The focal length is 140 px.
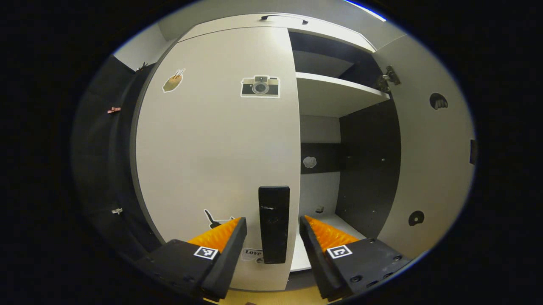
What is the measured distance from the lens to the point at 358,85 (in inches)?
7.50

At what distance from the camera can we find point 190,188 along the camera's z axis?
14.7 cm

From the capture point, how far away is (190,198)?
0.15 m

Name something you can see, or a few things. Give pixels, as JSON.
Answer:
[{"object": "handle", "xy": [284, 17]}]

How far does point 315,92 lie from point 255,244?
333 millimetres

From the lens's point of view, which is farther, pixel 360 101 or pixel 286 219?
pixel 360 101

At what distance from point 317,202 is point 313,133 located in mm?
299

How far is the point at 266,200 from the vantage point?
0.12 m

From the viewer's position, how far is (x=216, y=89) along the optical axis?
0.475 ft

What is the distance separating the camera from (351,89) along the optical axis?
0.20m

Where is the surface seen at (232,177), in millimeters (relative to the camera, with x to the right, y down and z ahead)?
(-43, 30, 151)

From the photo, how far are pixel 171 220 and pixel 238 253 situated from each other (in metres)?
0.14

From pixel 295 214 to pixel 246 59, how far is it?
0.25m

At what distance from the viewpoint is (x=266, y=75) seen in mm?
149

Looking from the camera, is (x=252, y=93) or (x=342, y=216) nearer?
(x=252, y=93)

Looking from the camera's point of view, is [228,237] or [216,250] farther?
[228,237]

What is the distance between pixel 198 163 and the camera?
0.482 feet

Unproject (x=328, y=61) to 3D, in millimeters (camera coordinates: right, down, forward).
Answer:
(172, -311, 279)
